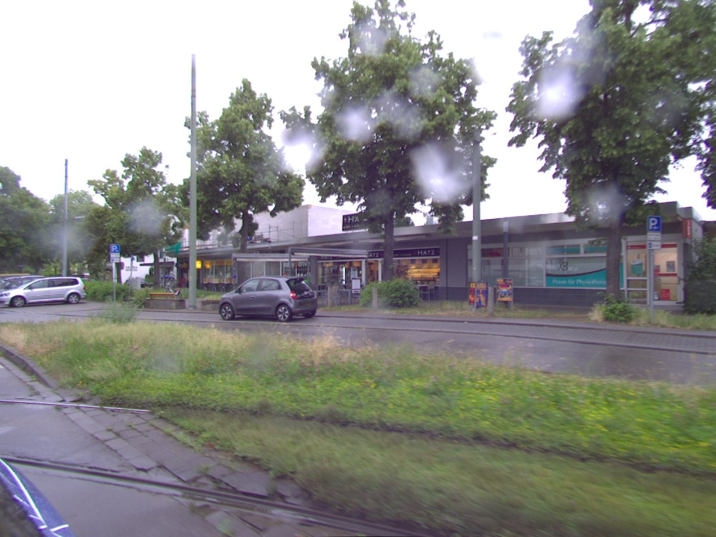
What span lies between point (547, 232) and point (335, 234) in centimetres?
1681

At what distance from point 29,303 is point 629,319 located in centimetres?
3005

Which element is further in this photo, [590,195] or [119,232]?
[119,232]

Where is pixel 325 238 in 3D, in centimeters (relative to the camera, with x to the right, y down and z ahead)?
(-203, -187, 2850)

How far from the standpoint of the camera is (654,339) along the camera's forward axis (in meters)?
9.71

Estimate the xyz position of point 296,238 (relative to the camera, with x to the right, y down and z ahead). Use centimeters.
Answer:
(-434, -208, 3225)

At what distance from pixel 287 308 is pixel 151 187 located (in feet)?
88.2

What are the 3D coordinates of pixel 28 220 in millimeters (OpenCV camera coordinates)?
(-34873, -4919, 48882)

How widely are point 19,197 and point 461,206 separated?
50.2m

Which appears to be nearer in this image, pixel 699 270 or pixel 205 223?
pixel 699 270

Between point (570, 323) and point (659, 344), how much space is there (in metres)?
3.29

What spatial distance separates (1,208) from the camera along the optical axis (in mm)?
45529

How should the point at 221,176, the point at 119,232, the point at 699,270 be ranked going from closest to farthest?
the point at 699,270
the point at 221,176
the point at 119,232

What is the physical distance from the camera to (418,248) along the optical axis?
82.4 feet

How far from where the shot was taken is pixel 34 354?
7.87 metres

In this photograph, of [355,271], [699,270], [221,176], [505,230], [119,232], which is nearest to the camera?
[699,270]

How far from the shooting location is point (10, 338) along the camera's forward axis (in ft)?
31.2

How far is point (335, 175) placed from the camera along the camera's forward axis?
20.4 meters

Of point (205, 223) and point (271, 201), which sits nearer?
point (271, 201)

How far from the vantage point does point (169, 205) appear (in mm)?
34091

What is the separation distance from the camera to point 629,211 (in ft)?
40.2

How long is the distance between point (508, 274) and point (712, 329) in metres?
7.54

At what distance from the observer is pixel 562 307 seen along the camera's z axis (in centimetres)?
1855
